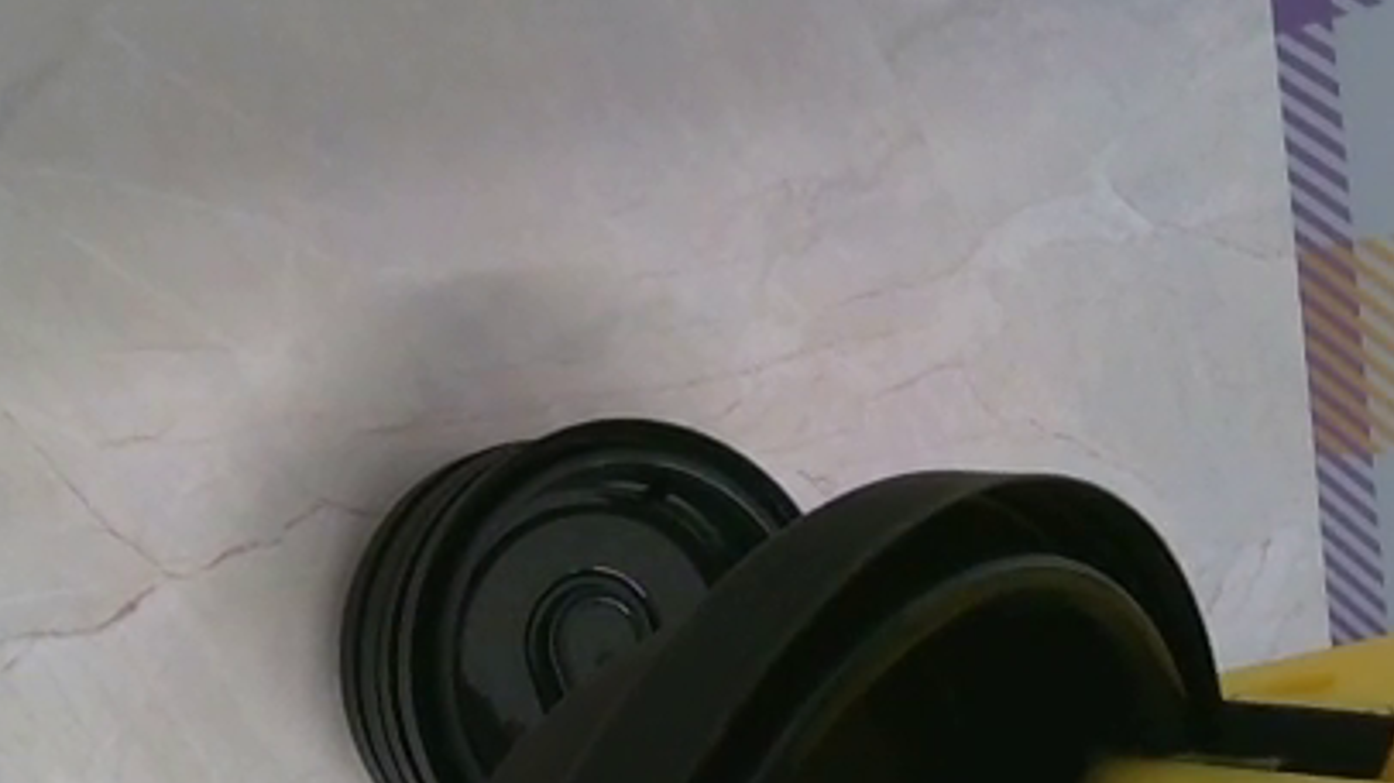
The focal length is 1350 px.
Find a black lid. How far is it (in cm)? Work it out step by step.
Pixel: (547, 554)
Edges: (356, 736), (681, 430)
Span in pixels = sqrt((681 - 356)**2 + (736 - 430)**2) = 446 px
True span ~ 8.4 cm
Distance from the camera = focal length * true span / span in pixels = 1350 * 8.4 / 446 = 25.4 cm
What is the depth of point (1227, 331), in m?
0.465
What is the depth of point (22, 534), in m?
0.242
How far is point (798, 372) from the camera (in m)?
0.349
